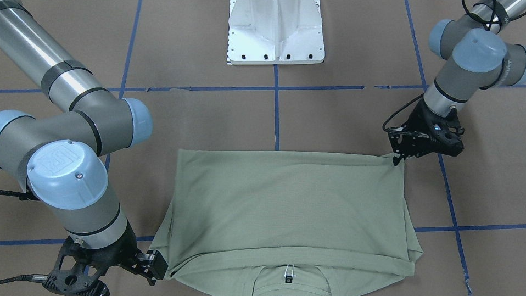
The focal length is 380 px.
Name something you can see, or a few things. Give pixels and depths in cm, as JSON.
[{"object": "white pedestal base", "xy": [269, 23], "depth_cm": 97.6}]
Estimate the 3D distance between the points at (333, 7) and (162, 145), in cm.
64.6
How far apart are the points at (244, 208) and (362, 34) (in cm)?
62.5
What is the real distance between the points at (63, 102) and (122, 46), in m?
0.525
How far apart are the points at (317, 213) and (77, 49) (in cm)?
79.3
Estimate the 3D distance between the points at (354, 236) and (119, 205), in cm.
48.1
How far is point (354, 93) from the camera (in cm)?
100.8
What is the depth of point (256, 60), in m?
1.021
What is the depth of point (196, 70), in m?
1.014
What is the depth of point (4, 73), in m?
0.977
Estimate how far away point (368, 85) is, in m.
1.015
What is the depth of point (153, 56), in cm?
102.2
